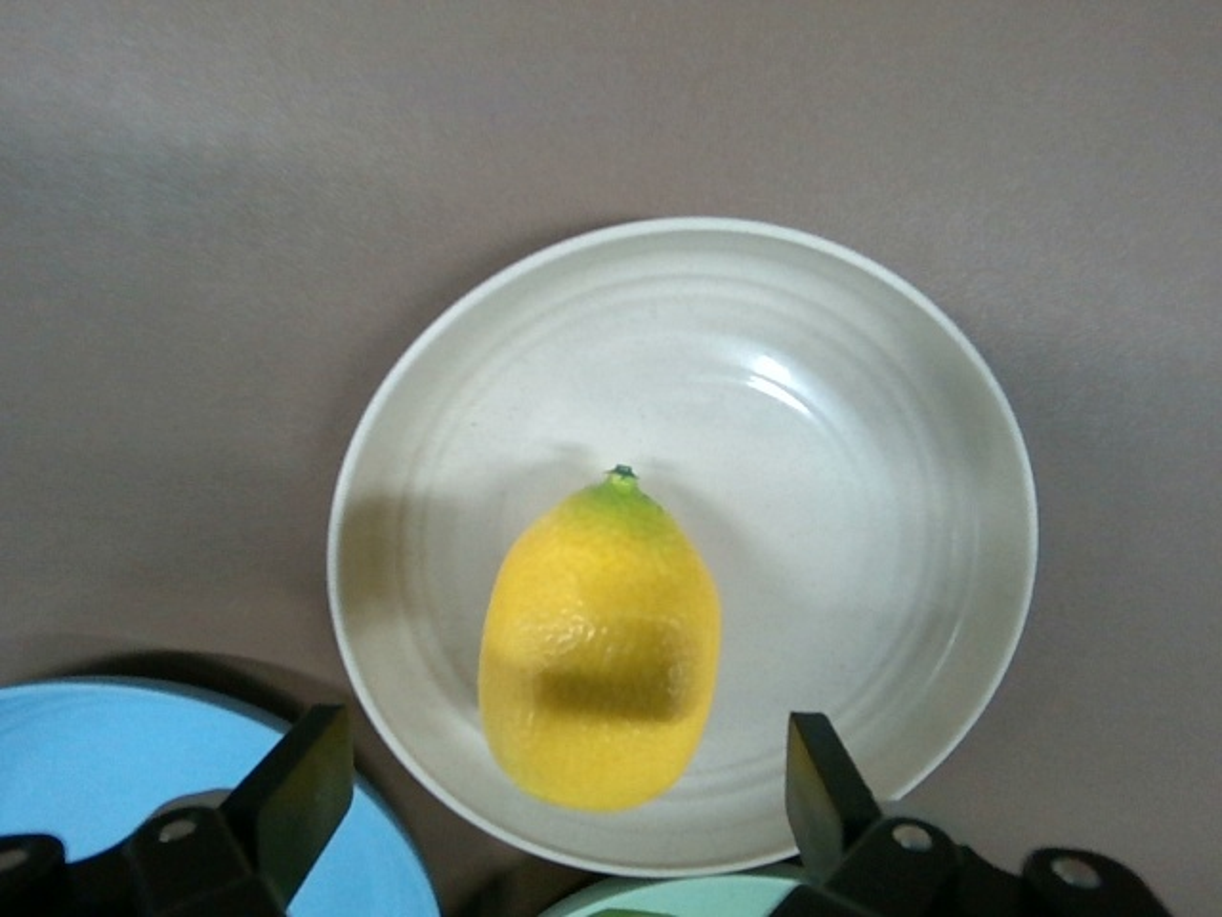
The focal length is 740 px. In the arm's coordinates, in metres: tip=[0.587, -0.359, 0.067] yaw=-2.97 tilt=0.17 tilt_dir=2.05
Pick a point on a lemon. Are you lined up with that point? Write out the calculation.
Lemon: at (600, 644)
Spot straight below the gripper: (570, 721)
Gap right in the image: about 0.007 m
Gap up in the image: about 0.019 m
Image right, in the arm's axes = (cos(yaw), sin(yaw)) = (cos(-2.97), sin(-2.97)) = (-0.985, -0.171)
Image up, in the arm's axes = (-sin(yaw), cos(yaw)) = (0.171, -0.985)
Move = gap right * image right + gap up * image up = 0.007 * (-0.985, -0.171) + 0.019 * (0.171, -0.985) = (-0.004, -0.020) m
New position = tip + move = (0.587, -0.359) + (-0.004, -0.020) = (0.583, -0.379) m
Length of the move = sqrt((-0.004)^2 + (-0.020)^2) = 0.02040 m
Lined up (within 0.02 m)? 0.02040 >= 0.02, so no
